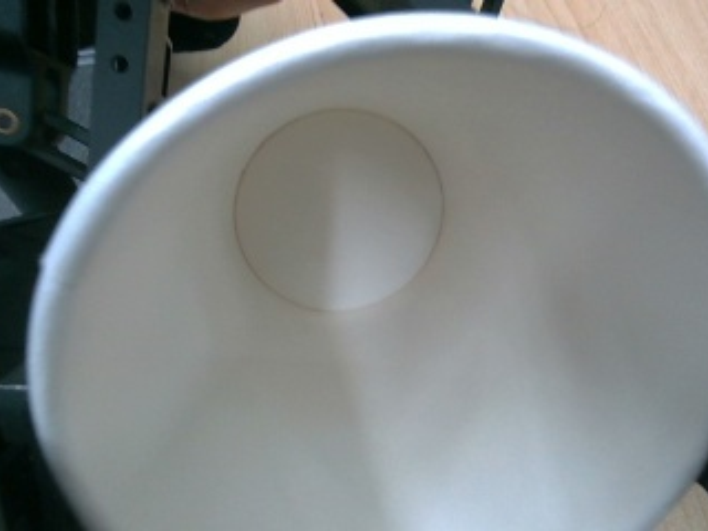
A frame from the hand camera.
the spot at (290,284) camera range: 11.9 centimetres.
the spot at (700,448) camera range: 6.6 centimetres.
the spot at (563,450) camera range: 7.9 centimetres.
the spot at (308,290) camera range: 12.1 centimetres.
